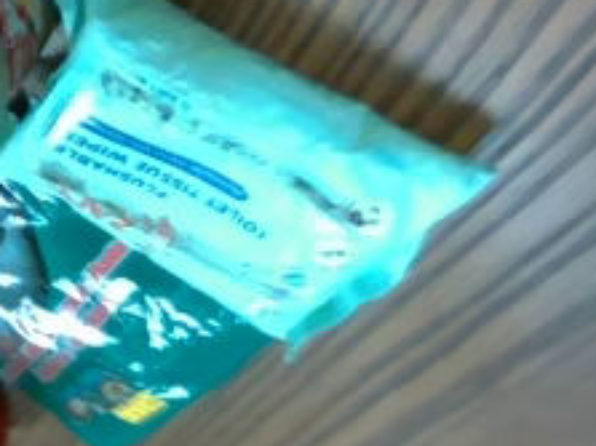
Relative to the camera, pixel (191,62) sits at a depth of 20 cm.
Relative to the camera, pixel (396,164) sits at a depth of 22 cm.
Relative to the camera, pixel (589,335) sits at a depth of 28 cm.
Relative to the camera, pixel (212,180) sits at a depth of 22 cm.
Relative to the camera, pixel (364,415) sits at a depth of 33 cm.
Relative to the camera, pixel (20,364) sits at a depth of 32 cm.
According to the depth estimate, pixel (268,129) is 21 cm from the camera.
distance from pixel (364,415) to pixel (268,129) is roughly 16 cm
